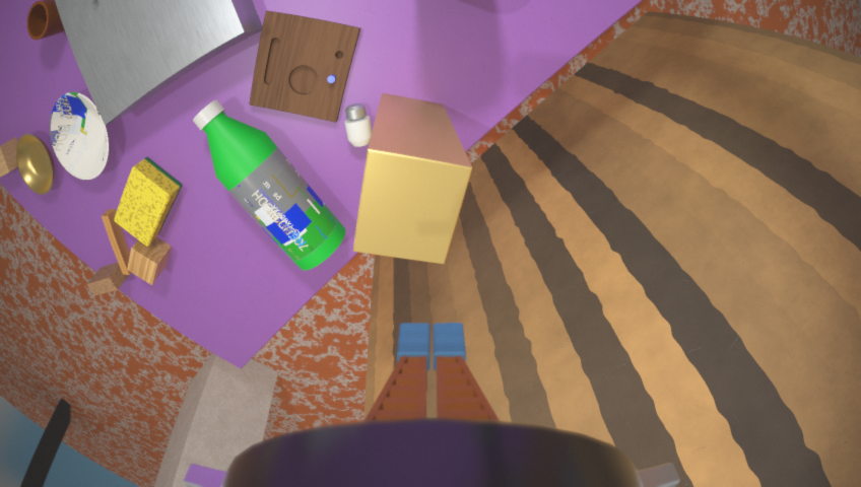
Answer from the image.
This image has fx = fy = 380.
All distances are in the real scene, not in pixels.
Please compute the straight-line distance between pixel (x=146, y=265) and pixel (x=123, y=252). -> Approximately 2.7 in
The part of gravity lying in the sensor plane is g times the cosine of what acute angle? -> Approximately 56 degrees
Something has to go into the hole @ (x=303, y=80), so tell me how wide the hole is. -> Approximately 1.1 in
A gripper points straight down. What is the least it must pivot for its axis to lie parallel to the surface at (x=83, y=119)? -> Approximately 89 degrees
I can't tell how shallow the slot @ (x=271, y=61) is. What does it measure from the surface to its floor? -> Approximately 0.2 in
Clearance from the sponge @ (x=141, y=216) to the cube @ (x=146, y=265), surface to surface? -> Approximately 0.3 in
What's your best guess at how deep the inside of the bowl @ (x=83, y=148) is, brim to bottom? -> Approximately 1.0 in
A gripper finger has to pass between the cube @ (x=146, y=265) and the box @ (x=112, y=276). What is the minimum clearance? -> Approximately 1.8 in
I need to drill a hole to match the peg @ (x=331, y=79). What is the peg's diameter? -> Approximately 0.3 in
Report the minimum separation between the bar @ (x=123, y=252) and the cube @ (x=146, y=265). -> Approximately 0.9 in
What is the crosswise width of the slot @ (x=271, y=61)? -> Approximately 0.3 in
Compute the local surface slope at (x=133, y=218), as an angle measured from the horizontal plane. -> Approximately 0 degrees
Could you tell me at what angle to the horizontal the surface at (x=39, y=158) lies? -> Approximately 0 degrees
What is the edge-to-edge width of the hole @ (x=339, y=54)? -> Approximately 0.3 in
